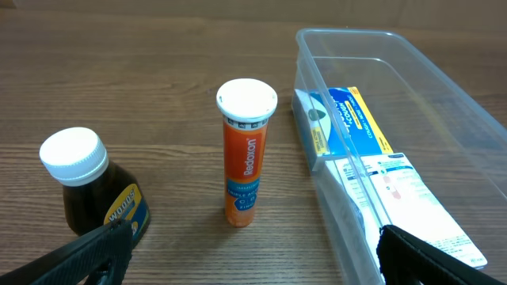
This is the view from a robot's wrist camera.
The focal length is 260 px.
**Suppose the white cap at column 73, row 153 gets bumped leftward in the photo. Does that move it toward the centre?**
no

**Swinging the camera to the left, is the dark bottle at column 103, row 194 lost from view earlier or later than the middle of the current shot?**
later

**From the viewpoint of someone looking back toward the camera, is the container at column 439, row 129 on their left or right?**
left

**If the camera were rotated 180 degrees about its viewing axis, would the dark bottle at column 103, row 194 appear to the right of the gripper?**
yes

